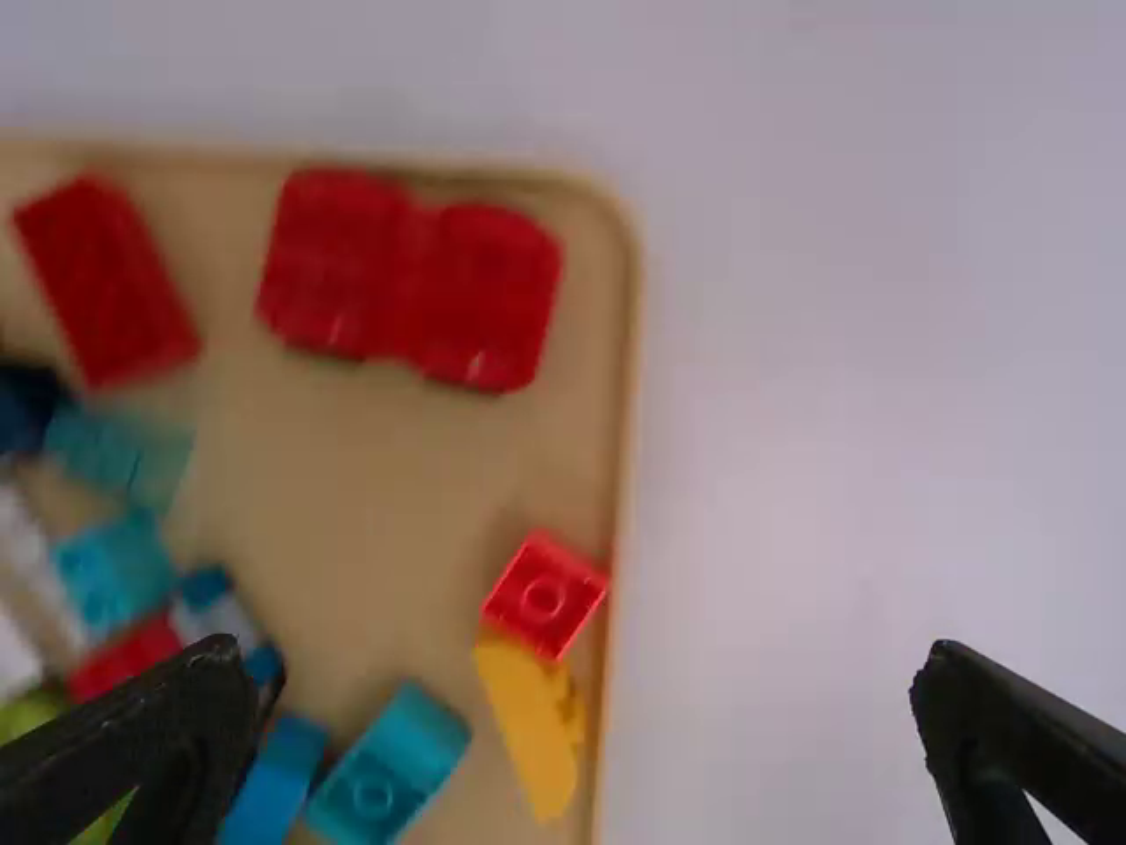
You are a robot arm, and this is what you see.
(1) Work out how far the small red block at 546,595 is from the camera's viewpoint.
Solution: ~23.1 cm
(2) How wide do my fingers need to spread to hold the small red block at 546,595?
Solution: ~3.3 cm
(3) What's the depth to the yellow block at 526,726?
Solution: ~22.2 cm
